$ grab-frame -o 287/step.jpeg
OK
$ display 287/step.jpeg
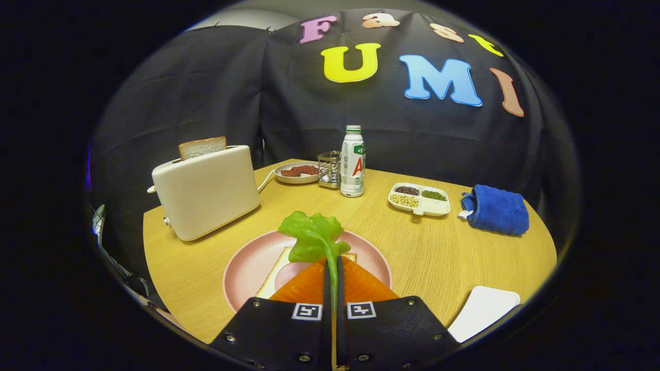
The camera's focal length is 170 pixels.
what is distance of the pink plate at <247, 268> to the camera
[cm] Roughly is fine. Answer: 17
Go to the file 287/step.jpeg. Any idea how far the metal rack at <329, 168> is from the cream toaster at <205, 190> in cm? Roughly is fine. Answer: 30
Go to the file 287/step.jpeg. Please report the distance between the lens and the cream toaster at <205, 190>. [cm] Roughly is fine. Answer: 22
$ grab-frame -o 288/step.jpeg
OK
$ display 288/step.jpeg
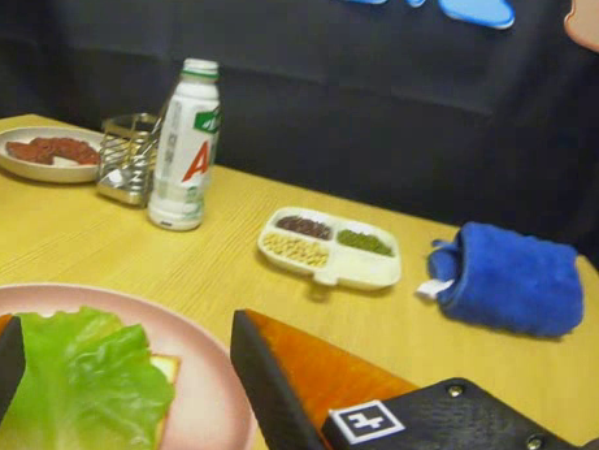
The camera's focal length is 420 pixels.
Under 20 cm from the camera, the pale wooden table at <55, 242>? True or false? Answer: false
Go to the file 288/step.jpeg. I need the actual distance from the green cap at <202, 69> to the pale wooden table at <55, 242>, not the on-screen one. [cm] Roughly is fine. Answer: 23
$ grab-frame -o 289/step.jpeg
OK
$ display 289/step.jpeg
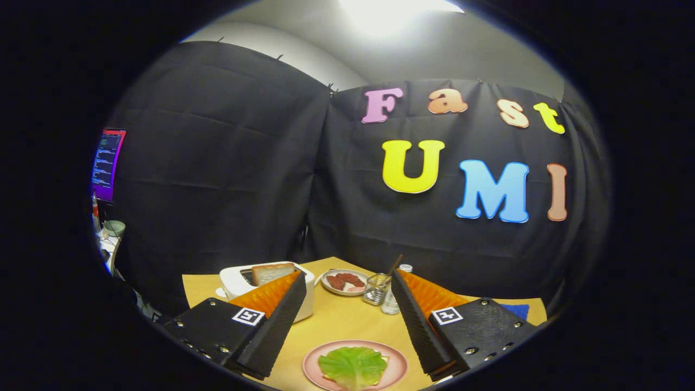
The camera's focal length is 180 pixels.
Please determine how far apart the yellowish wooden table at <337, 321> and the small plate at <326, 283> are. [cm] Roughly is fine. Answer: 19
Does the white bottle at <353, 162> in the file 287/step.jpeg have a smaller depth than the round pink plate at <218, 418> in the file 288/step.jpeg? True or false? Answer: false
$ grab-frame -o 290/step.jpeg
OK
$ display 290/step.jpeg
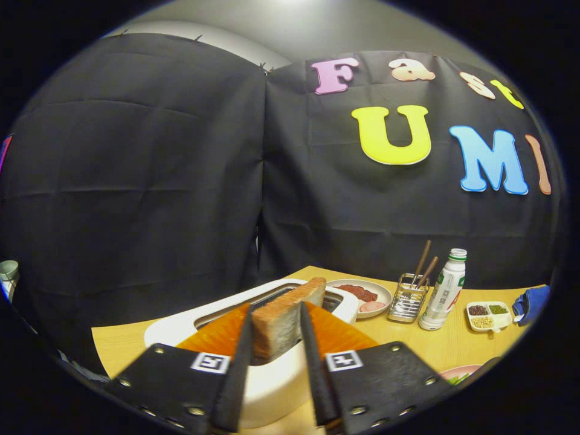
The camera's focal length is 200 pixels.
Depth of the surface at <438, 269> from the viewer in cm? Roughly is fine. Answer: 46
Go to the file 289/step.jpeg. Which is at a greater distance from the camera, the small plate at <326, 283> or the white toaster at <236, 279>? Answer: small plate
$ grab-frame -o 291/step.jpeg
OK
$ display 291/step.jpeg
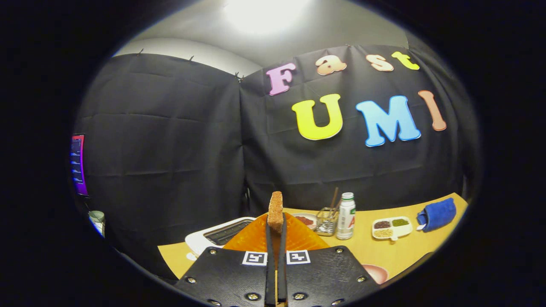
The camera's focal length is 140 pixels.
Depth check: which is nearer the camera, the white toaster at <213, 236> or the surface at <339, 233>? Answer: white toaster at <213, 236>
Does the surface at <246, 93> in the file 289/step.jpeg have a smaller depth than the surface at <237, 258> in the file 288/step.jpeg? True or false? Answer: false
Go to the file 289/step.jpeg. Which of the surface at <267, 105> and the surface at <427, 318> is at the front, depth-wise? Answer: surface at <427, 318>
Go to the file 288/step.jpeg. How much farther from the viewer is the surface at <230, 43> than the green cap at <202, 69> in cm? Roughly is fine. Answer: 25
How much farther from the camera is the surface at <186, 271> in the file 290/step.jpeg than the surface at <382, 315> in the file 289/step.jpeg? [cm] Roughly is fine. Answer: 17
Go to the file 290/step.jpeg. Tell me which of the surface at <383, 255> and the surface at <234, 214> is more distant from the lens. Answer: surface at <234, 214>
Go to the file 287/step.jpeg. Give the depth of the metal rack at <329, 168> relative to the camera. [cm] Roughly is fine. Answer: 43
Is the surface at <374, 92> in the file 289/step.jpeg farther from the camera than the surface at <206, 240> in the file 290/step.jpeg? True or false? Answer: true
